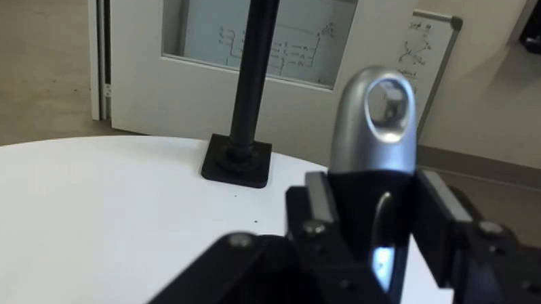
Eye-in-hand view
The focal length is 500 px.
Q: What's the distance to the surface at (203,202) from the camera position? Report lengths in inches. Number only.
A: 21.6
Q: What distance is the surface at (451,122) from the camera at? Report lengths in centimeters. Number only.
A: 193.3
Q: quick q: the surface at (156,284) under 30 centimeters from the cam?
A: no
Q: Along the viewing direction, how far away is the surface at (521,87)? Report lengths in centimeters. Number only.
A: 181.6
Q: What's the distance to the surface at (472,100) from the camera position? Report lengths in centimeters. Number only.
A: 186.7
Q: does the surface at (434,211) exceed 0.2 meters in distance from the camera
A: no
